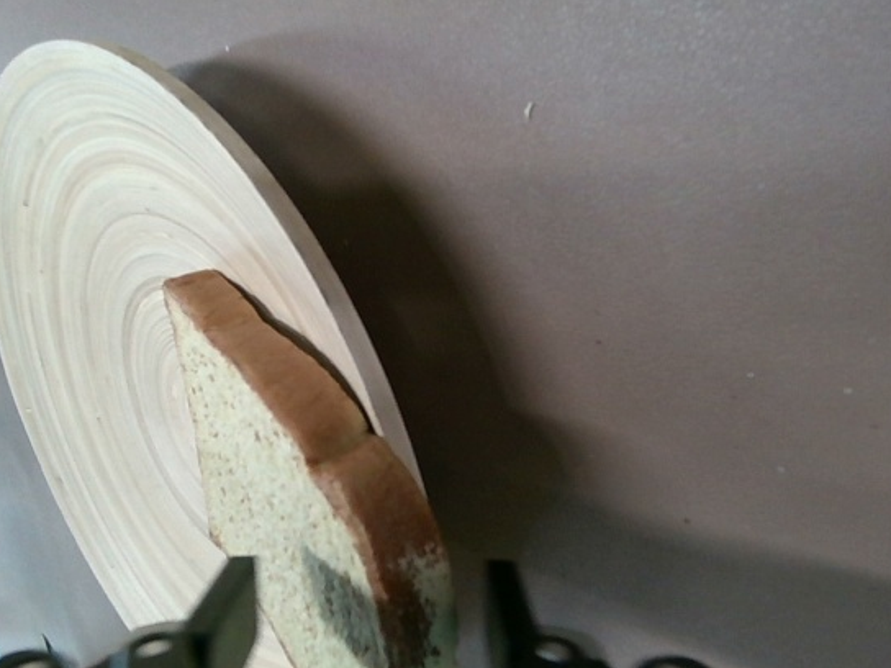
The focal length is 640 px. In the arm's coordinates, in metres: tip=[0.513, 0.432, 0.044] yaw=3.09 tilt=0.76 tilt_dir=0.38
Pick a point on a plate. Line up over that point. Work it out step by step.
Plate: at (102, 274)
Where the gripper would land: (373, 590)
Offset right in the picture ~ -0.183 m
Offset up in the picture ~ 0.047 m
Picture right, in the arm's axes = (cos(yaw), sin(yaw)) = (cos(3.09), sin(3.09)) = (-0.999, 0.052)
Picture up, in the arm's axes = (-sin(yaw), cos(yaw)) = (-0.052, -0.999)
Move = offset right * picture right + offset up * picture up = -0.183 * (-0.999, 0.052) + 0.047 * (-0.052, -0.999) = (0.180, -0.056) m
New position = tip + move = (0.513, 0.432) + (0.180, -0.056) = (0.693, 0.376) m
Length of the move = sqrt(0.180**2 + (-0.056)**2) = 0.189 m
Lined up already (within 0.02 m)? 0.189 >= 0.02, so no
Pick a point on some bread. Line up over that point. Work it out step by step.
Bread: at (328, 537)
Where the gripper would land: (373, 590)
Offset right in the picture ~ 0.003 m
Offset up in the picture ~ 0.027 m
Picture right, in the arm's axes = (cos(yaw), sin(yaw)) = (cos(3.09), sin(3.09)) = (-0.999, 0.052)
Picture up, in the arm's axes = (-sin(yaw), cos(yaw)) = (-0.052, -0.999)
Move = offset right * picture right + offset up * picture up = 0.003 * (-0.999, 0.052) + 0.027 * (-0.052, -0.999) = (-0.004, -0.027) m
New position = tip + move = (0.513, 0.432) + (-0.004, -0.027) = (0.509, 0.405) m
Length of the move = sqrt((-0.004)**2 + (-0.027)**2) = 0.027 m
Lined up already (within 0.02 m)? 0.027 >= 0.02, so no
